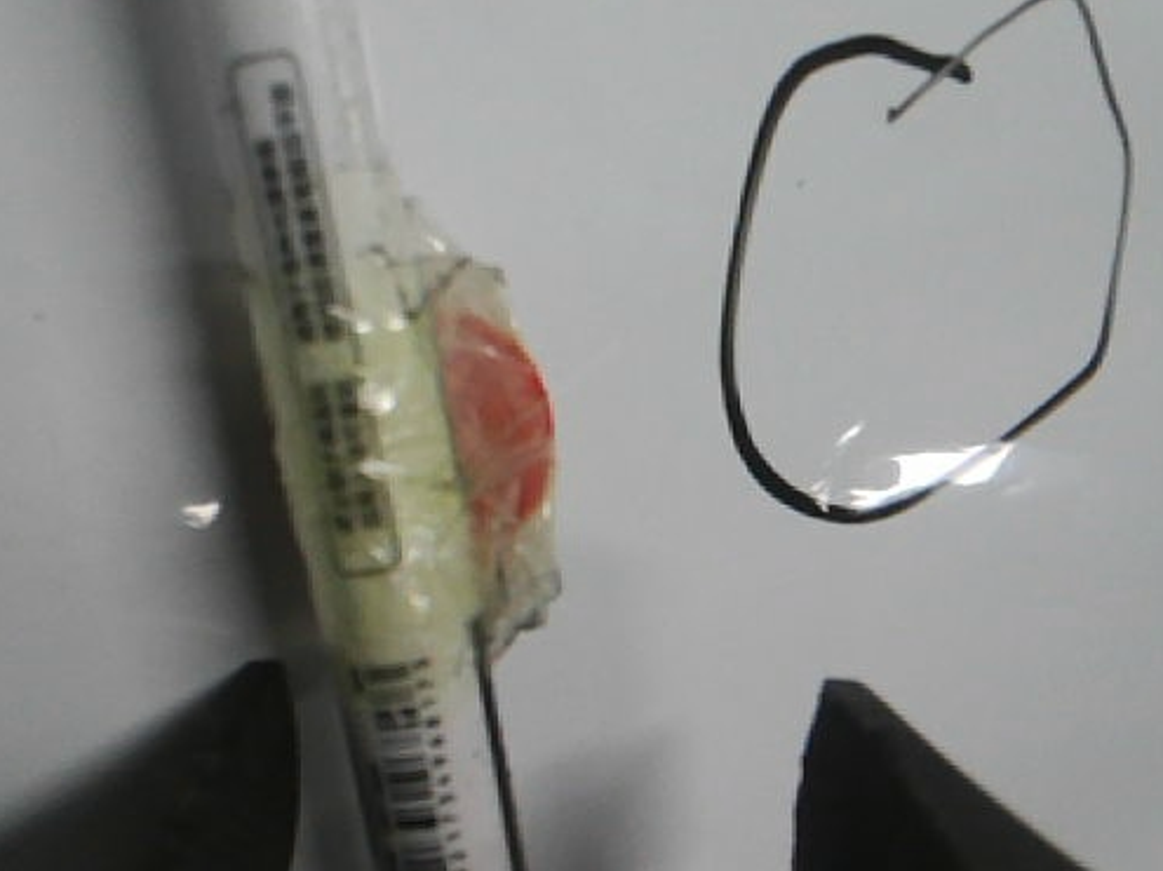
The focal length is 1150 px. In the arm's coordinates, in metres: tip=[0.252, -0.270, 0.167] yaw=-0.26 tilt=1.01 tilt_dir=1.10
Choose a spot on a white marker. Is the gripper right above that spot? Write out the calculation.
White marker: at (386, 548)
Going straight down, the gripper lands at: (524, 780)
Gap right in the picture ~ -0.022 m
Gap up in the picture ~ 0.012 m
Picture right, in the arm's axes = (cos(yaw), sin(yaw)) = (cos(-0.26), sin(-0.26)) = (0.966, -0.257)
Picture up, in the arm's axes = (-sin(yaw), cos(yaw)) = (0.257, 0.966)
Move = gap right * picture right + gap up * picture up = -0.022 * (0.966, -0.257) + 0.012 * (0.257, 0.966) = (-0.018, 0.017) m
Goal = tip + move = (0.252, -0.270) + (-0.018, 0.017) = (0.234, -0.253) m
Length of the move = sqrt((-0.018)**2 + 0.017**2) = 0.025 m
Lined up (within 0.02 m)? 0.025 >= 0.02, so no
